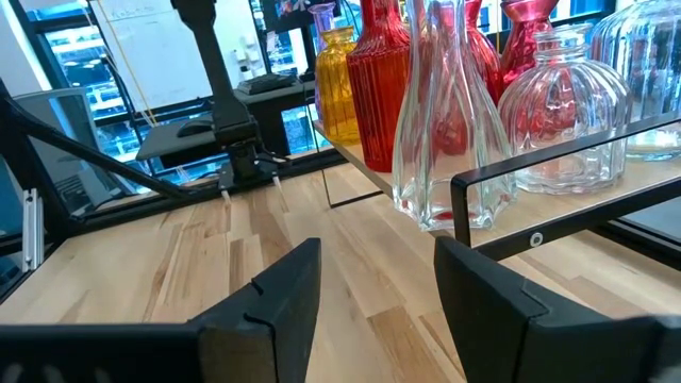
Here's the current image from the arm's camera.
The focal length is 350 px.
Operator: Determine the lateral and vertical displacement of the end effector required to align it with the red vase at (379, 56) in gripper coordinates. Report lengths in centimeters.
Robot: 1.1 centimeters to the right / 6.0 centimeters up.
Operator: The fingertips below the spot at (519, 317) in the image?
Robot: No.
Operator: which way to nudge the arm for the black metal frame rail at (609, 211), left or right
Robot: Right.
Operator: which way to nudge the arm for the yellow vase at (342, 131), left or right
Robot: Left.
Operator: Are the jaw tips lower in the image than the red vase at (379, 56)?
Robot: Yes.
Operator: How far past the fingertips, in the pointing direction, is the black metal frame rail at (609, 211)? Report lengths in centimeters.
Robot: About 6.0 centimeters.
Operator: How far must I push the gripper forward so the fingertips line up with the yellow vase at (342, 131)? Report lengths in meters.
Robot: About 0.270 meters.
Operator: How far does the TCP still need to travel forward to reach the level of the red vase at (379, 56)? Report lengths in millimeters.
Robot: About 155 millimeters.
